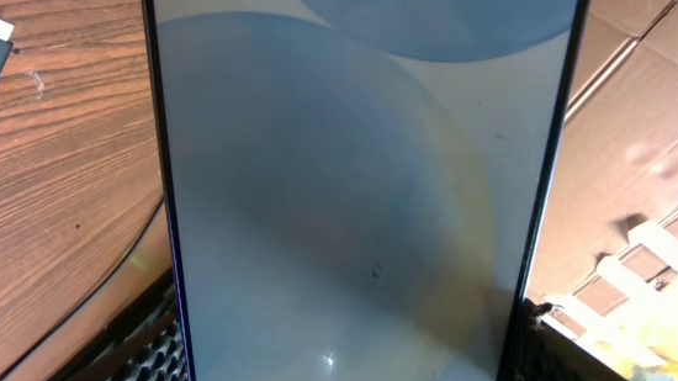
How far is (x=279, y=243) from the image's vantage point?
3.13 inches

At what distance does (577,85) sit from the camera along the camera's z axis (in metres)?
0.782

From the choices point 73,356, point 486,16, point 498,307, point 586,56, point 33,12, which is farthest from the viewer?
point 586,56

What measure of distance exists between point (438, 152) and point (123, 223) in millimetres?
348

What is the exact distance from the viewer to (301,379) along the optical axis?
0.091m

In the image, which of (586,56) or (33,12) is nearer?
(33,12)

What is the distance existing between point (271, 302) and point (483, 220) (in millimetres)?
46

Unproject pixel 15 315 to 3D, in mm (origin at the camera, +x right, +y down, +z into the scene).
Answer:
(-231, 89, 278)

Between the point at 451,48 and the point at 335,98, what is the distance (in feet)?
0.069

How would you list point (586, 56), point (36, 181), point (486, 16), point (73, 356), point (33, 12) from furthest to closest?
point (586, 56), point (73, 356), point (36, 181), point (33, 12), point (486, 16)

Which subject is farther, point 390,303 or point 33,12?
point 33,12

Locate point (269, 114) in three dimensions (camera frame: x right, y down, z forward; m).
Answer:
(-0.013, -0.014, 0.072)

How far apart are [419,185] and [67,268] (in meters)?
0.329

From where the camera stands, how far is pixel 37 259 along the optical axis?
0.867ft

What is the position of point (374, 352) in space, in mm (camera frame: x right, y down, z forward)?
(8, 35, 88)

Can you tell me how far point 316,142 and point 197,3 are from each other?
0.030 metres

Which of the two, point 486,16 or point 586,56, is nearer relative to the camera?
point 486,16

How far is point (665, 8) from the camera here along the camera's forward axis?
69.3 centimetres

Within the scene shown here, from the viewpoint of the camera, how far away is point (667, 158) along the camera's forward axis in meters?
0.793

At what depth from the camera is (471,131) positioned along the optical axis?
7.2 cm

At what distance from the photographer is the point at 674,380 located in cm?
100.5

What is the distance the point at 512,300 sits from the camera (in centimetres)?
8.5

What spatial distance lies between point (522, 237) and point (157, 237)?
43.1cm
